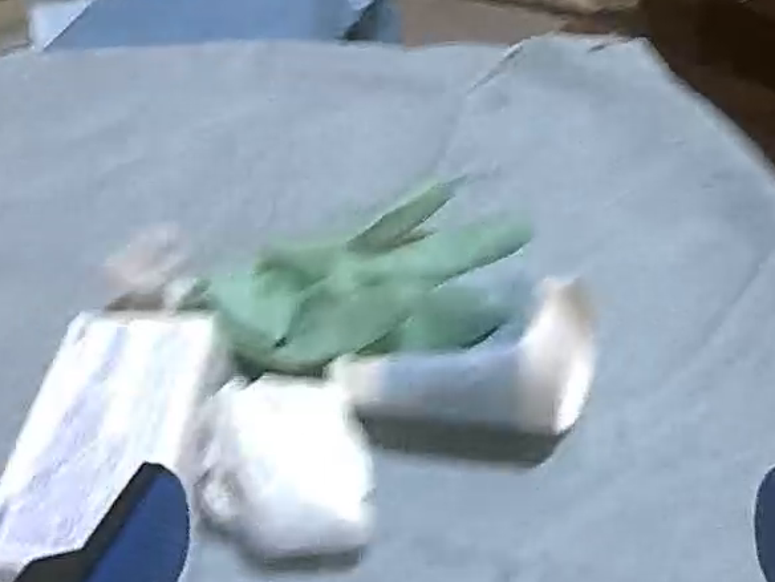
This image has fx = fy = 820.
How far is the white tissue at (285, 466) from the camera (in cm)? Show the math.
Real size ~ 5.2 cm
Opposite edges: (283, 559), (288, 379)
Size in the image = sqrt((288 - 283)**2 + (559 - 379)**2) = 180 px
Depth = focal length * real size / size in the image = 820 * 5.2 / 180 = 23.7 cm
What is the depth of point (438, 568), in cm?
23.1
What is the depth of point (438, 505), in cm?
25.1
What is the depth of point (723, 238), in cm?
37.1
